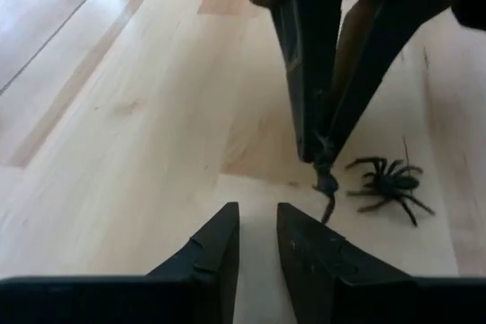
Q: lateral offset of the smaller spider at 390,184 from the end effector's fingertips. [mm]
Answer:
right by 53 millimetres
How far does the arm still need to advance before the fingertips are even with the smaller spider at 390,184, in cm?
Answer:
about 1.0 centimetres
